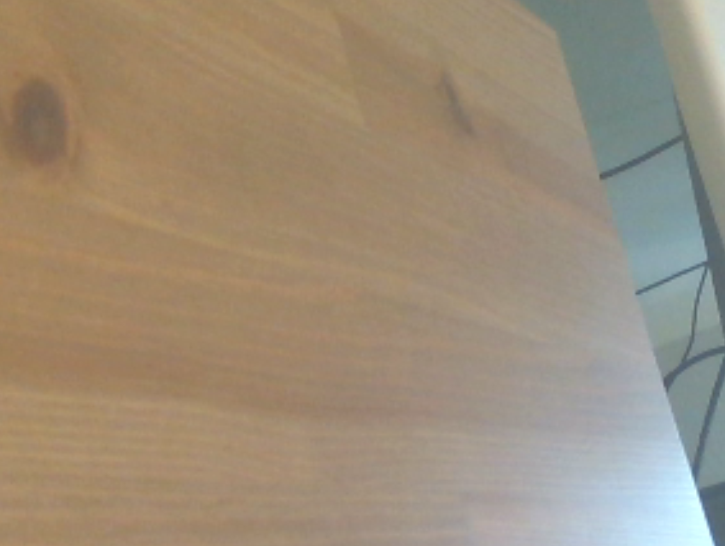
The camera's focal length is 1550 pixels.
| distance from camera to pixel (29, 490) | 8.9 inches |
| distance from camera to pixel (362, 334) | 13.2 inches |
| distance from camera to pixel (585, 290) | 18.9 inches |
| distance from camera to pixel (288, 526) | 11.1 inches |
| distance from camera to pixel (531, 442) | 15.6 inches |
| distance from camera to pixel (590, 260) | 19.5 inches |
